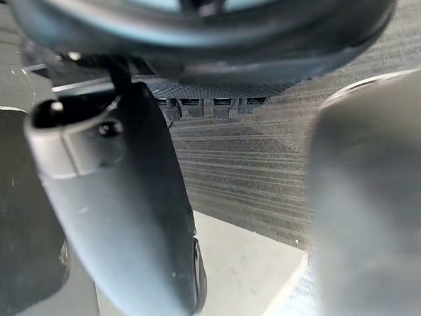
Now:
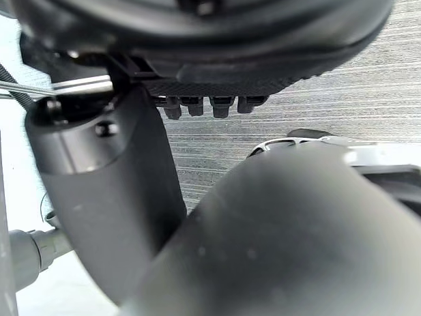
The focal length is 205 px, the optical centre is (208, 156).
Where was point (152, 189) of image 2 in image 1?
on the gripper
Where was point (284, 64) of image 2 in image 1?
on the gripper
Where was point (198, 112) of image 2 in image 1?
on the gripper
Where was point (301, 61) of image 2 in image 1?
on the gripper
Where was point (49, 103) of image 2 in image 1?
on the gripper
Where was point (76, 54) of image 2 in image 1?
on the gripper
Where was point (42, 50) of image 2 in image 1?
on the gripper
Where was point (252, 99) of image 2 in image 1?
on the gripper
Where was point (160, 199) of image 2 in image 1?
on the gripper
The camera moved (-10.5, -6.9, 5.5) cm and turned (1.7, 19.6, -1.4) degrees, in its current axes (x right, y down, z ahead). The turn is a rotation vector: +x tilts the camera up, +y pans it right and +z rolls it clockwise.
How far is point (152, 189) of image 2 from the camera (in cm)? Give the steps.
Same point in image 1: it moves with the camera, so can't triangulate
Depth ~ 6.2 cm
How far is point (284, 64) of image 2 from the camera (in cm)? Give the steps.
Same point in image 1: it moves with the camera, so can't triangulate
Depth ~ 5.5 cm
